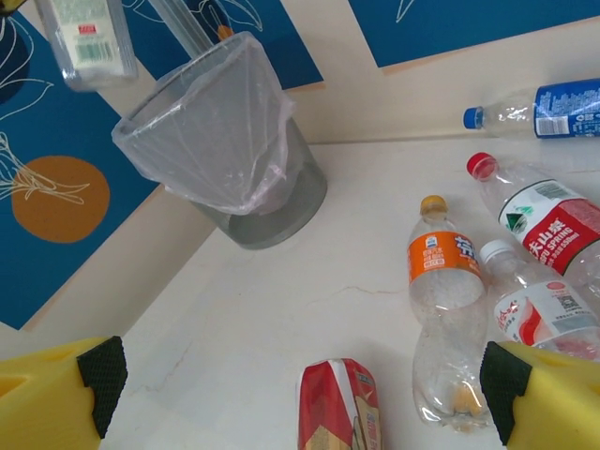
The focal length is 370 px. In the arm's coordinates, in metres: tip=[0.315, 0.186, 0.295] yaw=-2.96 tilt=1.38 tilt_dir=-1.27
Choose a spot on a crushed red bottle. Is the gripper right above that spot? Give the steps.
Crushed red bottle: pixel (337, 403)
Where the gripper would land: below the image
Gap right in the image ~ -0.091 m
Gap up in the image ~ 0.093 m
Image right, in the arm's axes = (cos(yaw), sin(yaw)) = (cos(-2.96), sin(-2.96)) = (-0.984, -0.181)
Image up, in the arm's axes = (-sin(yaw), cos(yaw)) = (0.181, -0.984)
Move = gap right * image right + gap up * image up = -0.091 * (-0.984, -0.181) + 0.093 * (0.181, -0.984) = (0.106, -0.075) m
Goal = tip + move = (0.315, 0.186) + (0.106, -0.075) = (0.421, 0.111) m
Length of the move = sqrt(0.106**2 + (-0.075)**2) = 0.130 m
Lined up (within 0.02 m)? 0.130 >= 0.02, so no
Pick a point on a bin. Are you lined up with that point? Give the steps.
Bin: pixel (225, 142)
Where the gripper would land: below the image
Gap right in the image ~ -0.162 m
Gap up in the image ~ 0.400 m
Image right, in the arm's axes = (cos(yaw), sin(yaw)) = (cos(-2.96), sin(-2.96)) = (-0.984, -0.181)
Image up, in the arm's axes = (-sin(yaw), cos(yaw)) = (0.181, -0.984)
Move = gap right * image right + gap up * image up = -0.162 * (-0.984, -0.181) + 0.400 * (0.181, -0.984) = (0.232, -0.364) m
Goal = tip + move = (0.315, 0.186) + (0.232, -0.364) = (0.547, -0.178) m
Length of the move = sqrt(0.232**2 + (-0.364)**2) = 0.432 m
Lined up (within 0.02 m)? 0.432 >= 0.02, so no
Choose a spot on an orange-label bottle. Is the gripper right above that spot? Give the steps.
Orange-label bottle: pixel (445, 291)
Where the gripper would land: below the image
Gap right in the image ~ 0.025 m
Gap up in the image ~ 0.171 m
Image right, in the arm's axes = (cos(yaw), sin(yaw)) = (cos(-2.96), sin(-2.96)) = (-0.984, -0.181)
Image up, in the arm's axes = (-sin(yaw), cos(yaw)) = (0.181, -0.984)
Move = gap right * image right + gap up * image up = 0.025 * (-0.984, -0.181) + 0.171 * (0.181, -0.984) = (0.006, -0.173) m
Goal = tip + move = (0.315, 0.186) + (0.006, -0.173) = (0.321, 0.013) m
Length of the move = sqrt(0.006**2 + (-0.173)**2) = 0.173 m
Lined up (within 0.02 m)? 0.173 >= 0.02, so no
